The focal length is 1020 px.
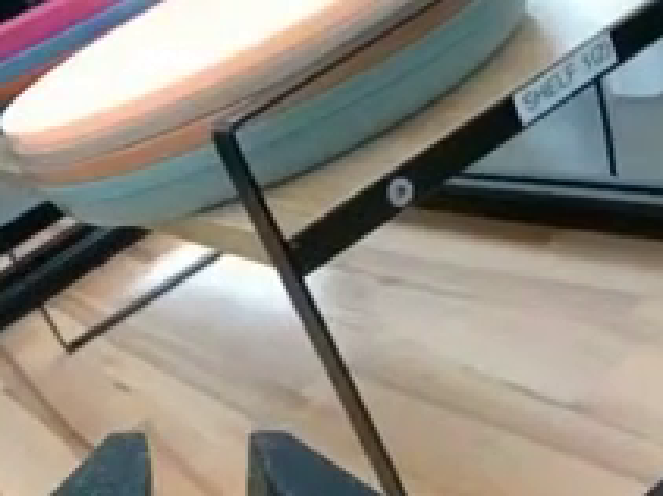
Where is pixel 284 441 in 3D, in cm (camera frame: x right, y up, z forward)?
(-0.5, -2.0, 10.4)

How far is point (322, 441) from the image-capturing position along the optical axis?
439 mm

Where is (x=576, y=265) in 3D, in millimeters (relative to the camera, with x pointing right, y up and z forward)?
(107, -9, 495)

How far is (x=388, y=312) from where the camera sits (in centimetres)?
52.3

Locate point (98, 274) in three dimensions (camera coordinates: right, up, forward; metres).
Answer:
(-0.172, -0.019, 0.740)

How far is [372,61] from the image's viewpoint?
0.27m

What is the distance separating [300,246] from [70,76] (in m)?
0.14

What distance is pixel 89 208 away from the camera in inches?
12.19

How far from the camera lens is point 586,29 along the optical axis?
298 millimetres

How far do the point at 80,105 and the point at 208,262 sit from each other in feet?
1.27

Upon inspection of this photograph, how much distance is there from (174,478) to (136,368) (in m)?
0.13

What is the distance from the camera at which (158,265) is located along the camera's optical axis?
71.3 centimetres

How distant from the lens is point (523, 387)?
42.4 centimetres

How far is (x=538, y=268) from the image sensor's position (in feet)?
1.66

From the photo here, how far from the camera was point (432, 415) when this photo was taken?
0.43 metres

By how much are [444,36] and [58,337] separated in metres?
0.44

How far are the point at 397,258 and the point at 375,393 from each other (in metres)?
0.13

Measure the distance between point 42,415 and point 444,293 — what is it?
9.23 inches
